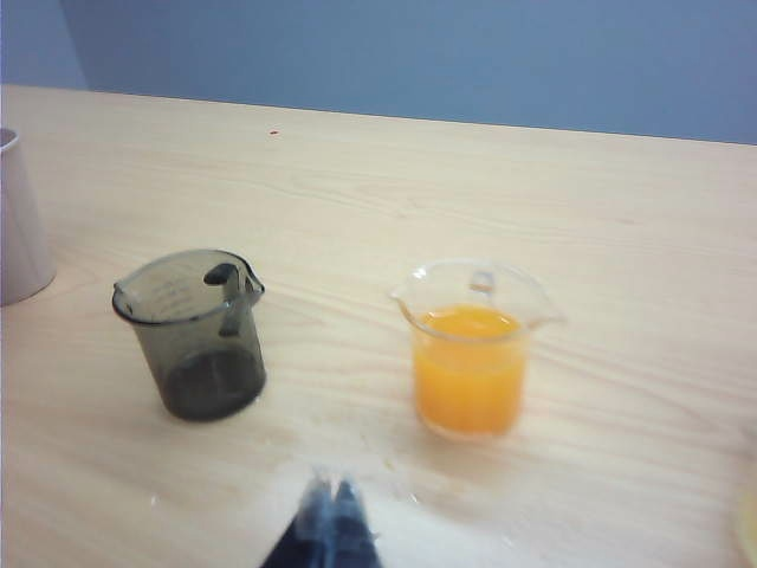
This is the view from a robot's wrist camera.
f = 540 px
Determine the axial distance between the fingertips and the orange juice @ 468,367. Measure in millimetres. 108
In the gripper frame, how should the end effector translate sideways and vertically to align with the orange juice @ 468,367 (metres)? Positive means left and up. -0.041, -0.063
